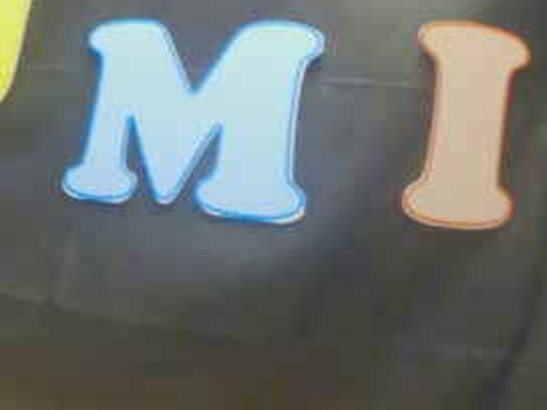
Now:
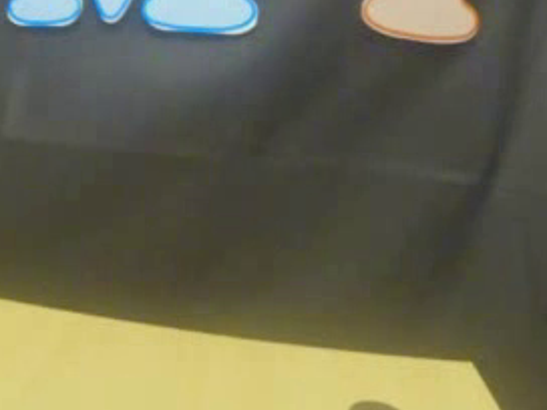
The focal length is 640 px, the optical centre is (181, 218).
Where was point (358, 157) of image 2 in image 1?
[394, 338]
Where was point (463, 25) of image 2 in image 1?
[497, 211]
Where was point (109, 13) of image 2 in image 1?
[162, 193]
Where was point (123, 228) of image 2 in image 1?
[166, 397]
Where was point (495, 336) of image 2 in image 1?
out of view
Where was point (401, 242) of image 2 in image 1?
out of view
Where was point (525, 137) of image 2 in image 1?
out of view
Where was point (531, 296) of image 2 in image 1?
out of view
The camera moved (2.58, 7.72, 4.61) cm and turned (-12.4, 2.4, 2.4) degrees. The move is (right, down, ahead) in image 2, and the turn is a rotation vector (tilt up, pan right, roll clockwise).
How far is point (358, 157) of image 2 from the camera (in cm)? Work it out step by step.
Match in image 1: (394, 338)
Lens distortion: too large to triangulate
Depth by eye ≈ 76.4 cm
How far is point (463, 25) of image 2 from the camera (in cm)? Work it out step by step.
Match in image 1: (497, 211)
Lens distortion: too large to triangulate
Depth by eye ≈ 70.8 cm
